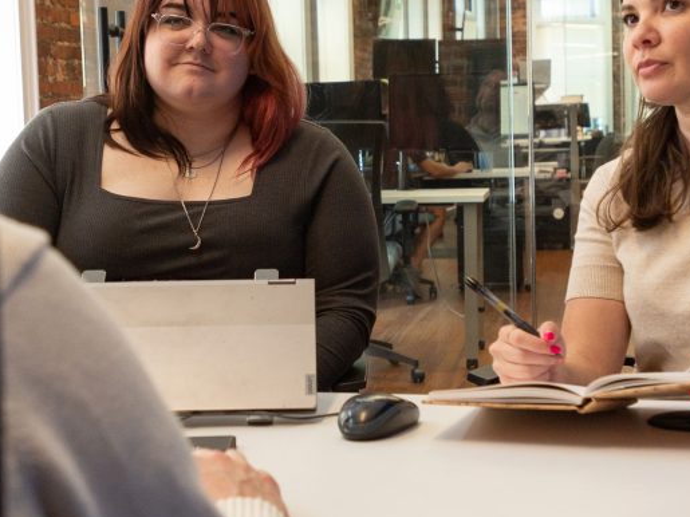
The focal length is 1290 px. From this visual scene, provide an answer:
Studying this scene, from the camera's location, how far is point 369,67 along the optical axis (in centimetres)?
574

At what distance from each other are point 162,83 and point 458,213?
3373 millimetres

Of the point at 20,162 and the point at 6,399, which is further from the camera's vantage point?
the point at 20,162

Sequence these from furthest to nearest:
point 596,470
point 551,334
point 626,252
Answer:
point 626,252
point 551,334
point 596,470

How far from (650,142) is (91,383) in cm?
153

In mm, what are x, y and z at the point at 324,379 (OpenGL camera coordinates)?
(-33, -197, -2097)

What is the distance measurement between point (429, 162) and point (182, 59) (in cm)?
339

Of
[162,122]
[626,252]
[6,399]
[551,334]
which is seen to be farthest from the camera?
[162,122]

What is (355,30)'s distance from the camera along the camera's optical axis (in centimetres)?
575

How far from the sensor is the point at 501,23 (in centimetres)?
555

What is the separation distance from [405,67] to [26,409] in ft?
17.0

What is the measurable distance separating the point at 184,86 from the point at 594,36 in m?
7.20

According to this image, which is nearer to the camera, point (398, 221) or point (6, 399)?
point (6, 399)

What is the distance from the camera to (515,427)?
1551mm

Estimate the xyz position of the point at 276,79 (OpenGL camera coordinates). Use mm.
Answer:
(-127, 331, -2374)

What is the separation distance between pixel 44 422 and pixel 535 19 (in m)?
5.35

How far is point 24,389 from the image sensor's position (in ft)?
1.87

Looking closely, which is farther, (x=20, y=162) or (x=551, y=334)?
(x=20, y=162)

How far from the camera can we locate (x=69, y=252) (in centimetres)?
225

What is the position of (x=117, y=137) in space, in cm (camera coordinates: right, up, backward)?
(-42, 22, -234)

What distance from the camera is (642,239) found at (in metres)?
1.95

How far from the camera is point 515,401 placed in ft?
4.87

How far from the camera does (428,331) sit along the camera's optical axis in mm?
5961
